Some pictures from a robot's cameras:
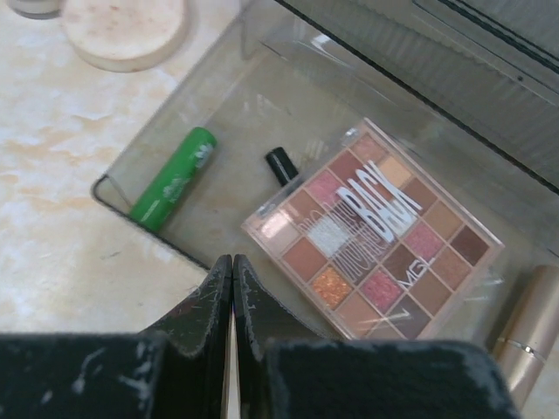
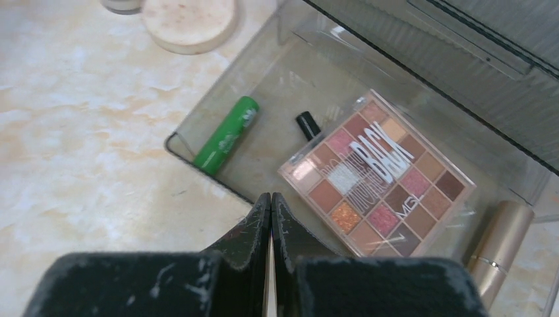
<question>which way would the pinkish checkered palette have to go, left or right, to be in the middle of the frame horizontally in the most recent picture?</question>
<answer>Left</answer>
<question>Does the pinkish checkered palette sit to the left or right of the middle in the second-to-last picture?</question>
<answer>Right</answer>
